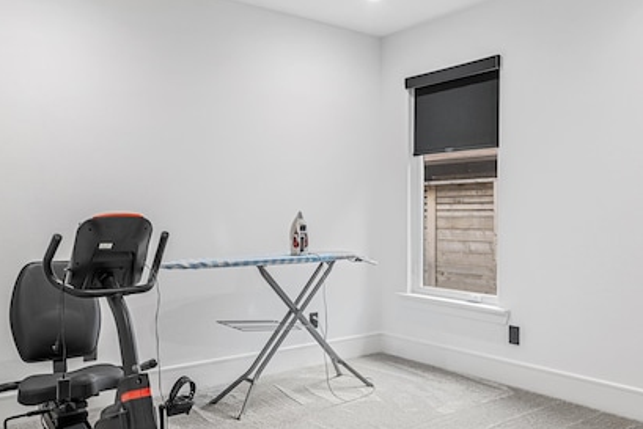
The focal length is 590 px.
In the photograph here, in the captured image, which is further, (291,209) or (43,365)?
(291,209)

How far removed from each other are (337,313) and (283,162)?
124 cm

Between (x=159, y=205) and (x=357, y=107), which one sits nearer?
(x=159, y=205)

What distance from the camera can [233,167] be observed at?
396cm

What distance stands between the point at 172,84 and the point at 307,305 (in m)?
1.72

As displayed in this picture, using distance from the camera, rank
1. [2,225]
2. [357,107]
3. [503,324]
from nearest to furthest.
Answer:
1. [2,225]
2. [503,324]
3. [357,107]

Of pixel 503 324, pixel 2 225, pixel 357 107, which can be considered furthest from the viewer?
pixel 357 107

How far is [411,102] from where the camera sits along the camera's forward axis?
180 inches

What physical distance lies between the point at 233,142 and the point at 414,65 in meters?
1.56

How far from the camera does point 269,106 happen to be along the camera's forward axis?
414cm

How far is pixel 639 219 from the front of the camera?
10.5ft

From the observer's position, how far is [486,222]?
4142mm

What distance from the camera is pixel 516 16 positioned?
150 inches

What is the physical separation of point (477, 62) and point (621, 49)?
0.97 meters

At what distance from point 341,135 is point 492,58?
124 centimetres

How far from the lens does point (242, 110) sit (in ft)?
13.2

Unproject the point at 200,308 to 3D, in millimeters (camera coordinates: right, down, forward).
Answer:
(-785, 611, 3788)

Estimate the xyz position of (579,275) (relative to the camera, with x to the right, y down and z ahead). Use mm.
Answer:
(1526, 363, 3472)

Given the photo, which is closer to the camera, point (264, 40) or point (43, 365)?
point (43, 365)

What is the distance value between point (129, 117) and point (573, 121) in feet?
8.74

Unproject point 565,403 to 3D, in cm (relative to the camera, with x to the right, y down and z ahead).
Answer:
(144, 111, 345)

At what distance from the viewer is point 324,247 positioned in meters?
4.42

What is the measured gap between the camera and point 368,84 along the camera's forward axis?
4708mm
